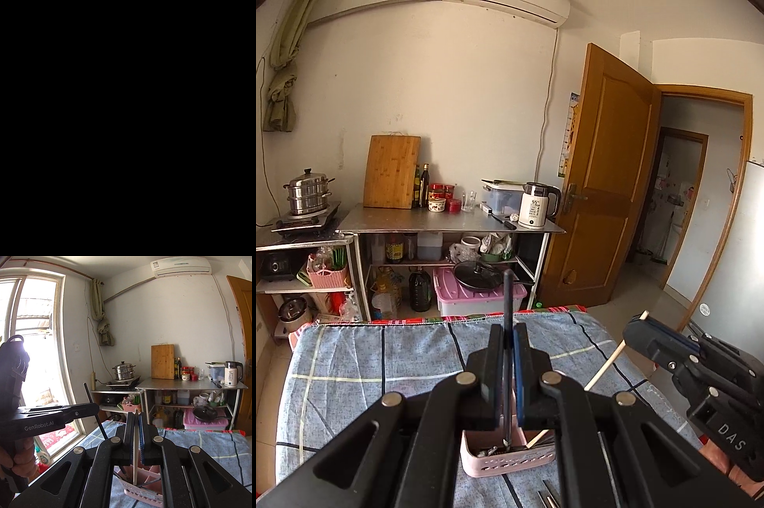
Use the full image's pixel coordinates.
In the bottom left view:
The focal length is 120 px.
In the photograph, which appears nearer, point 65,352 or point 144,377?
point 65,352

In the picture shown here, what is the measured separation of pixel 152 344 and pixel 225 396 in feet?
3.951

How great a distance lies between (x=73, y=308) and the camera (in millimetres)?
1230

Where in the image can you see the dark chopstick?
(101, 428)

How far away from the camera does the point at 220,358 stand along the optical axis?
1130 millimetres

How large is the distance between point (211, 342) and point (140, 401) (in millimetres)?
1156

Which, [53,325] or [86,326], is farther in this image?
[86,326]

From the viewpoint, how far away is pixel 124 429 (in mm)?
98

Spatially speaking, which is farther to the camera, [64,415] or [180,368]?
[180,368]

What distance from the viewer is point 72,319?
125.1cm

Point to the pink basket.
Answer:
(143, 490)

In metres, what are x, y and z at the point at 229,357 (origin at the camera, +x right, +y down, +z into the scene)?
(1.294, -0.324, 1.059)

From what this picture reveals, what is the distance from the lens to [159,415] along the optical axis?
4.787 feet

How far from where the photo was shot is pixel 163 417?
1.493 m

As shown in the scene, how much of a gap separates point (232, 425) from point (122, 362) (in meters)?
1.525

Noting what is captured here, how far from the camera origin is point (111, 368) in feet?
6.315

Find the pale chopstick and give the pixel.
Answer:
[135,461]

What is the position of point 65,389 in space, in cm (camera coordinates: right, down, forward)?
(-74.5, 8.7, 132.6)

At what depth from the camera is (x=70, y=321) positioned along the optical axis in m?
1.240

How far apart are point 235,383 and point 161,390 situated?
92.0cm
